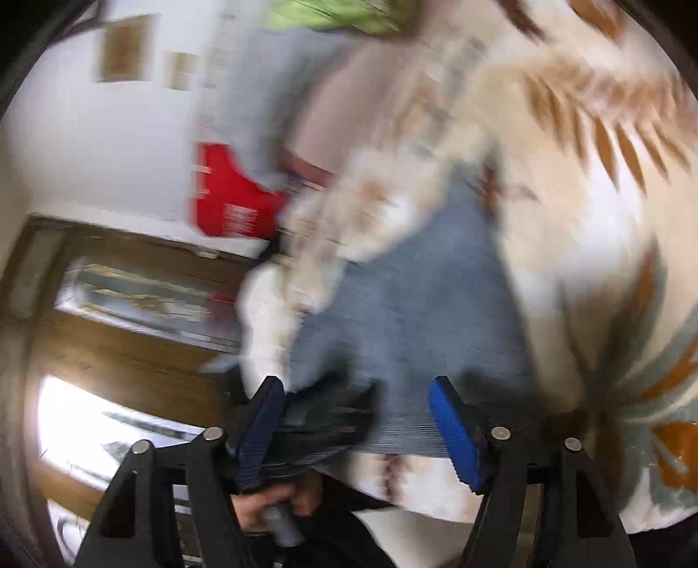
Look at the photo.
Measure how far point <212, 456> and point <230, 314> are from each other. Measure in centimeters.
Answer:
146.6 centimeters
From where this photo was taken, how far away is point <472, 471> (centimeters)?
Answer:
6.5 centimeters
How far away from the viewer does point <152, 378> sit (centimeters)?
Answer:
107.8 centimeters
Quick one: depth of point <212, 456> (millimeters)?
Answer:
63 millimeters
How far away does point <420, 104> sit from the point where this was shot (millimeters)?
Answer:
306 millimeters
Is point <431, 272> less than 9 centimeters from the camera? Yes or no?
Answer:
no
